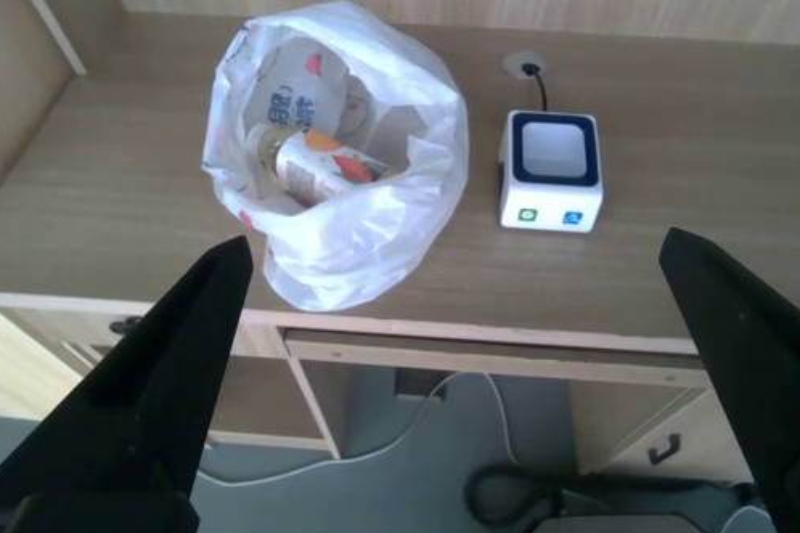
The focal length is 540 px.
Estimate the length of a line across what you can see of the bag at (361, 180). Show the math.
True size: about 28.2 cm
Edge pixels: (263, 18), (414, 268)
Size in pixels = sqrt((414 - 263)^2 + (268 - 18)^2) = 292 px
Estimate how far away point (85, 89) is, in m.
0.679
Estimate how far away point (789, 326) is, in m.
0.092
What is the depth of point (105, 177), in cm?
59.7
